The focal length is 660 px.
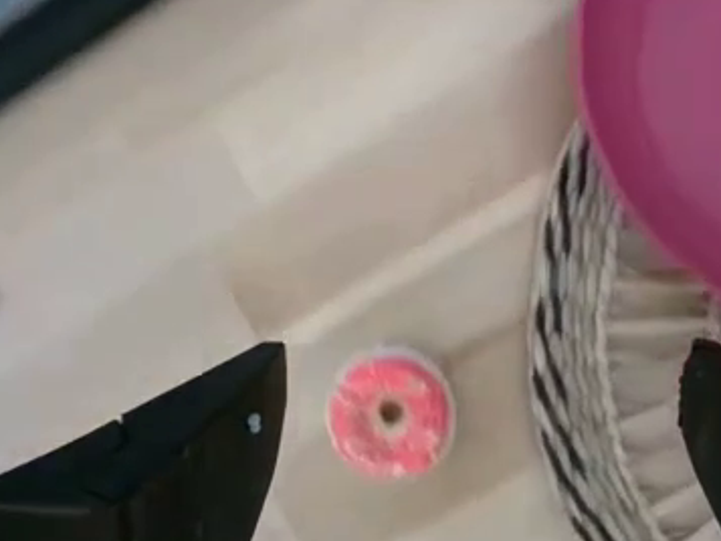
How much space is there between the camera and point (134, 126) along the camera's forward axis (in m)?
0.275

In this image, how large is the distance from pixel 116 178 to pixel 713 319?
24.1cm

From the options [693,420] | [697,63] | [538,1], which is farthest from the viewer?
[538,1]

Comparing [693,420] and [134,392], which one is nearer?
[693,420]

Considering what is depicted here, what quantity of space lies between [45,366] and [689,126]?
26.9cm

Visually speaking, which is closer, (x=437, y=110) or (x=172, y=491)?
(x=172, y=491)

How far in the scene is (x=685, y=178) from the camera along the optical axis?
224 millimetres

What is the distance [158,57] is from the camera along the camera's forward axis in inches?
10.80

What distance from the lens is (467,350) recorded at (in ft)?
0.822

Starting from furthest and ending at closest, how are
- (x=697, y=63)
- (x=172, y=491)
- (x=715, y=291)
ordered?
1. (x=697, y=63)
2. (x=715, y=291)
3. (x=172, y=491)

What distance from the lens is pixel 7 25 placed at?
0.270 m

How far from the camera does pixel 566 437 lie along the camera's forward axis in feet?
0.783

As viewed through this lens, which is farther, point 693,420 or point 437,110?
point 437,110

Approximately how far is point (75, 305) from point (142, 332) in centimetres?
3.1

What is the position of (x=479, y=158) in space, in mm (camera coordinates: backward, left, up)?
(-252, -47, 44)

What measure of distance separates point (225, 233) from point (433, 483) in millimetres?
128

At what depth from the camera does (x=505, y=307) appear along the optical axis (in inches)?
9.80

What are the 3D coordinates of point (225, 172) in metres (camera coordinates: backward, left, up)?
(-0.268, 0.054, 0.040)

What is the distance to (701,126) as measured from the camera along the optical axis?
0.228m

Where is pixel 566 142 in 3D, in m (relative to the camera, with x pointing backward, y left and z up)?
(-0.243, -0.079, 0.049)

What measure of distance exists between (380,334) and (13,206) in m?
0.164

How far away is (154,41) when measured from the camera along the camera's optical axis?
0.901 ft

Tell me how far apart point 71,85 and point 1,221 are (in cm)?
6.4
